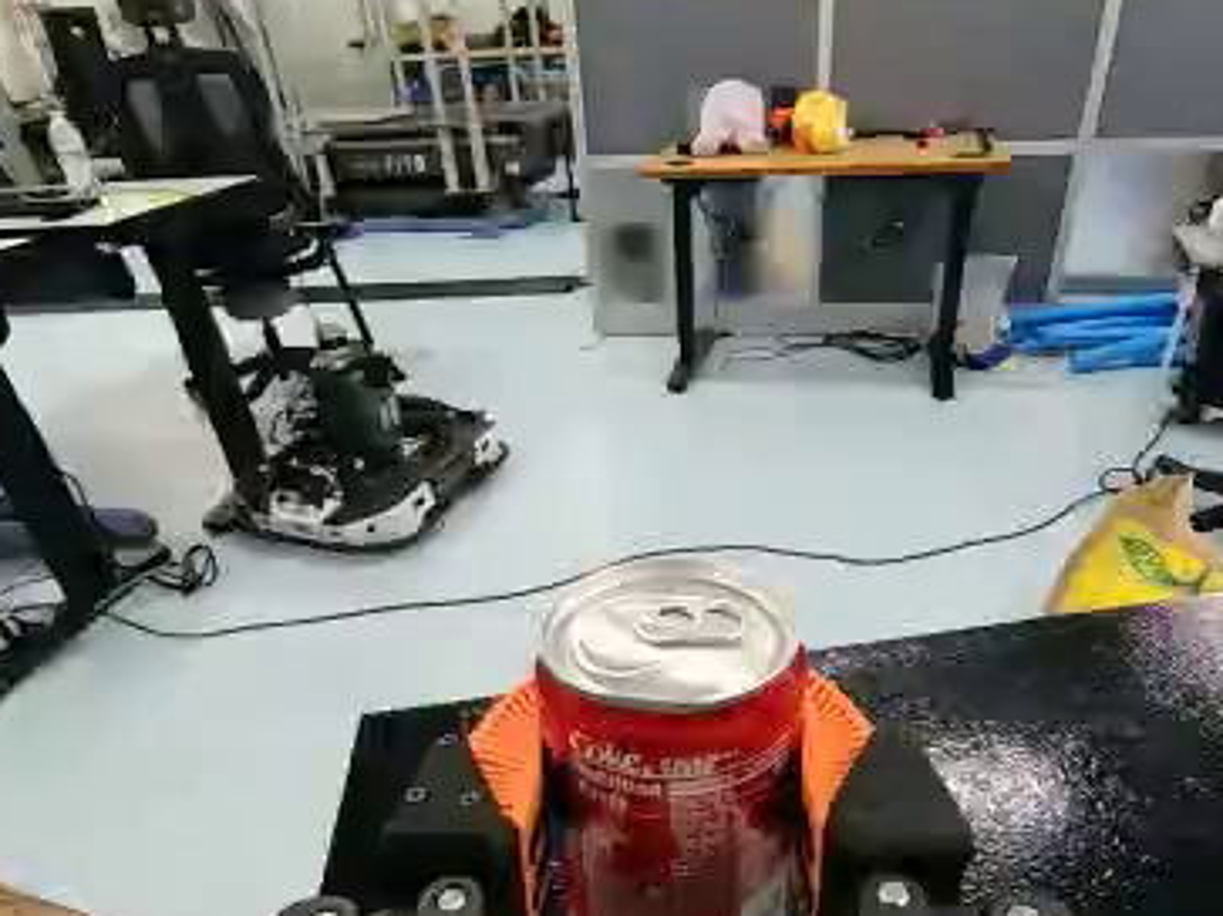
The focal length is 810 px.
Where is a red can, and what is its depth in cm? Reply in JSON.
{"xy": [668, 665], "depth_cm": 16.3}
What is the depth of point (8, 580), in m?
1.99
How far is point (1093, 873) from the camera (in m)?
0.29
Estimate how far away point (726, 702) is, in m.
0.16
